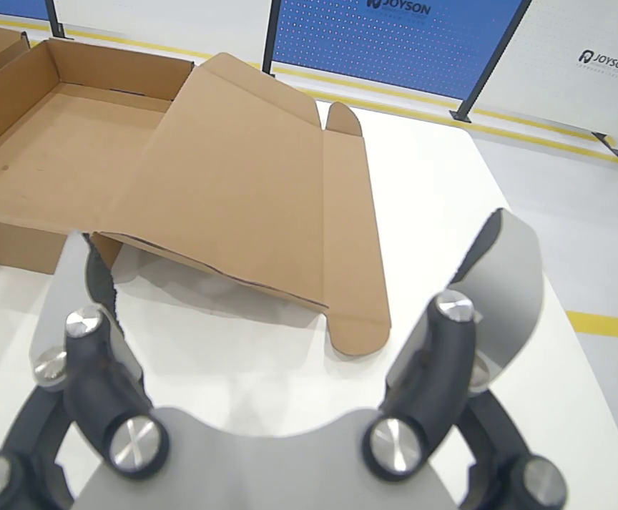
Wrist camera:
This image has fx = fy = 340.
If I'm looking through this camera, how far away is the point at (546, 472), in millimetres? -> about 70 millimetres
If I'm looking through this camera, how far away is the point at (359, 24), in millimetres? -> about 2053 millimetres
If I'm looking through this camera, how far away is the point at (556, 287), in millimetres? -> about 1582 millimetres
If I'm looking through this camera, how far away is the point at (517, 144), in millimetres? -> about 2384 millimetres
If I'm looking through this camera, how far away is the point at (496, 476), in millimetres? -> about 75 millimetres
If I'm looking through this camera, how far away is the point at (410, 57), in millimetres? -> about 2225 millimetres
